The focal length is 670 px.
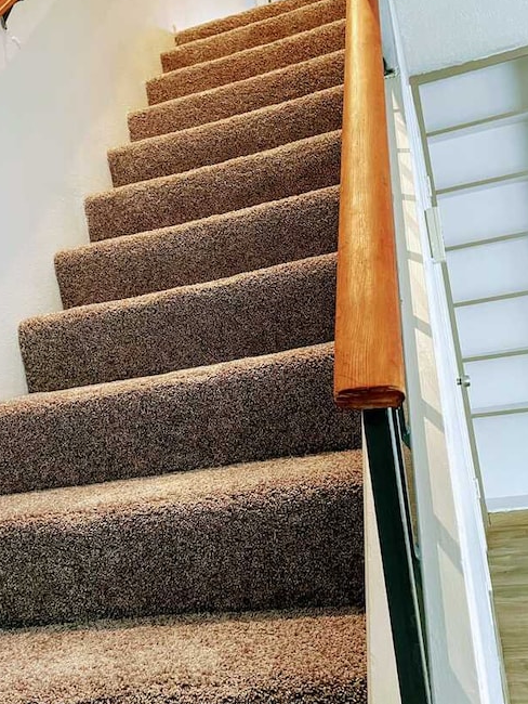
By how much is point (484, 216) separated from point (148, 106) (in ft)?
6.32

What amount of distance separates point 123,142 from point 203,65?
1.83 feet

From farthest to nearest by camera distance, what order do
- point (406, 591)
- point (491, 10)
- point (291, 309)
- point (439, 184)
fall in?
point (439, 184) > point (491, 10) > point (291, 309) > point (406, 591)

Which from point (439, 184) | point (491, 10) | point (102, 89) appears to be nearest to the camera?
point (102, 89)

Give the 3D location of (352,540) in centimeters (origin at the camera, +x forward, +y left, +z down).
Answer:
(114, -15, 32)

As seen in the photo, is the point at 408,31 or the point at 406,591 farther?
the point at 408,31

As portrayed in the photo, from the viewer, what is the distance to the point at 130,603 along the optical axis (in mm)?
1251

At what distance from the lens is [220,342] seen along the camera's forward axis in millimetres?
1711

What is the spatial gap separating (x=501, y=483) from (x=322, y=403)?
2.72 metres

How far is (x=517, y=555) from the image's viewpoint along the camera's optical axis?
3261 mm

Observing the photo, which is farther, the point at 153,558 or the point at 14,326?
the point at 14,326

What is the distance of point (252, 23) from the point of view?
330 centimetres

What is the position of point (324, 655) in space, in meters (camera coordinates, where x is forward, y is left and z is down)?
(0.98, -0.09, 0.45)

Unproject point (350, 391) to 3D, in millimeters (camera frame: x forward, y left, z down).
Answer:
(481, -61, 28)

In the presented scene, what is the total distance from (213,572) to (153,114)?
81.2 inches

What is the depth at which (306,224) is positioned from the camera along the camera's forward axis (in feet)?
6.07

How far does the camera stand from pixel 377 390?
477mm

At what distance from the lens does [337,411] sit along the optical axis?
1.40 meters

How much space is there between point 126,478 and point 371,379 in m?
1.15

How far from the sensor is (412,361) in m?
0.94

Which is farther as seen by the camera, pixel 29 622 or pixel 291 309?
pixel 291 309

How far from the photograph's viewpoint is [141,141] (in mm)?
2562

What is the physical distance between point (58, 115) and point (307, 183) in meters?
0.87
